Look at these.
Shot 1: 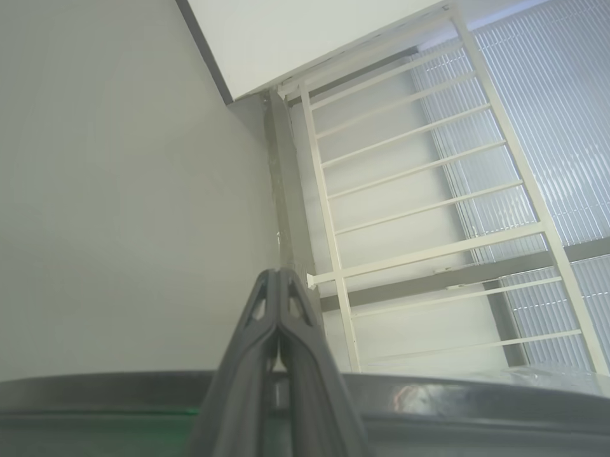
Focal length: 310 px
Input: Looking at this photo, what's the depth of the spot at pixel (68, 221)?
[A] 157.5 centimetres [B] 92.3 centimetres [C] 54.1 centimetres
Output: C
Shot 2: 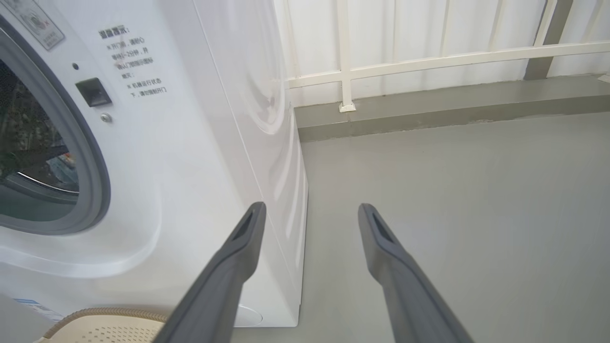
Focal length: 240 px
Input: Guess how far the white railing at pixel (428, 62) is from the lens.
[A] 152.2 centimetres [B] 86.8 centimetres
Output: B
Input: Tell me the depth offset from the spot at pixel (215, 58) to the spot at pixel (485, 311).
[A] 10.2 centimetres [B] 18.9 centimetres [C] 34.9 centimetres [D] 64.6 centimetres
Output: B
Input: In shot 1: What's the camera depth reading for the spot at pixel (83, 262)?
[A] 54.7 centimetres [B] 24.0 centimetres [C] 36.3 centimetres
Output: A
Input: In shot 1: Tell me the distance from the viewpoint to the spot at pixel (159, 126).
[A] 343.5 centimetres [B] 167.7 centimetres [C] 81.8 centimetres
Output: C
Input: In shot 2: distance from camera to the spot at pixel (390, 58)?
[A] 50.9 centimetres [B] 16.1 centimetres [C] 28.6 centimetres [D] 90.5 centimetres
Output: D
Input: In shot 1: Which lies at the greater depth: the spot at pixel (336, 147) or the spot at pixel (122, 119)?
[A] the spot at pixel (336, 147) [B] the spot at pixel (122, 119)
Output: A
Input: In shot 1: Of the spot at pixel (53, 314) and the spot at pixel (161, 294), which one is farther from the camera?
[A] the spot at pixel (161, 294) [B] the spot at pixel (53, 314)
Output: A
